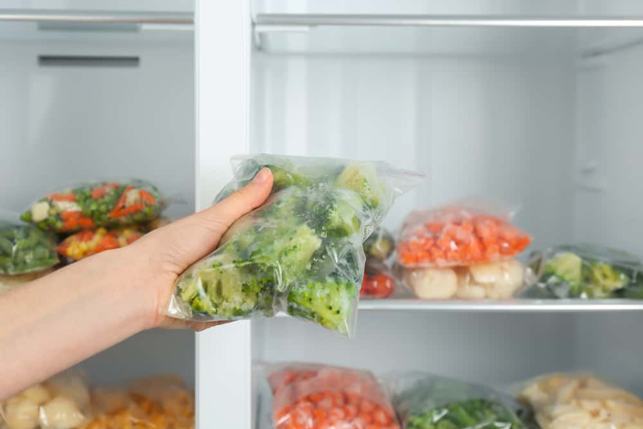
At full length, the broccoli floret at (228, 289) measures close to 6.8 centimeters.
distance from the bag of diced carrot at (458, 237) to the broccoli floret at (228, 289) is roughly 33.8 centimeters
